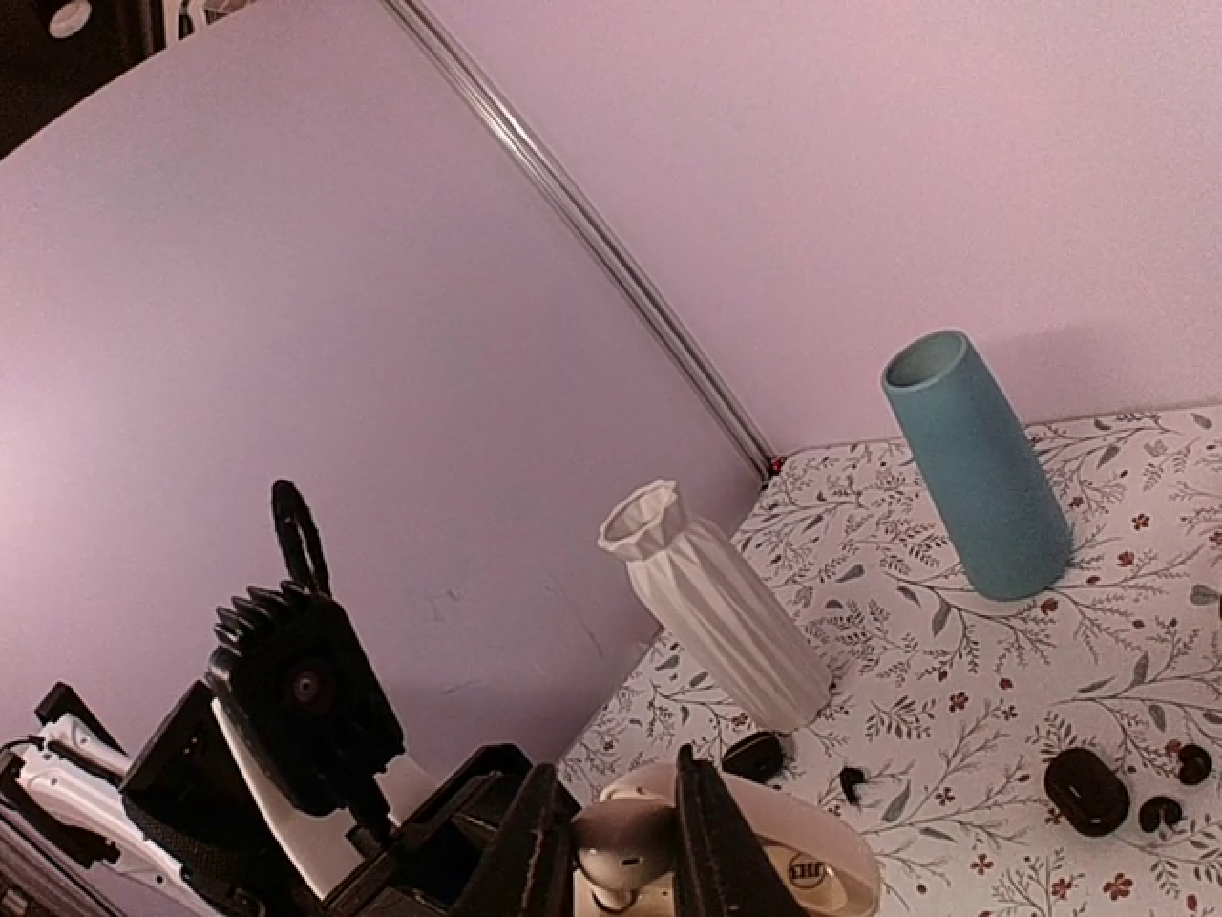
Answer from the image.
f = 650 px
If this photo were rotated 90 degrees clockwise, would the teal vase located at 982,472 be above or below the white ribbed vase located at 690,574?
below

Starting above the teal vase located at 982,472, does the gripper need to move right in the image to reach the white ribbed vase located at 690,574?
no

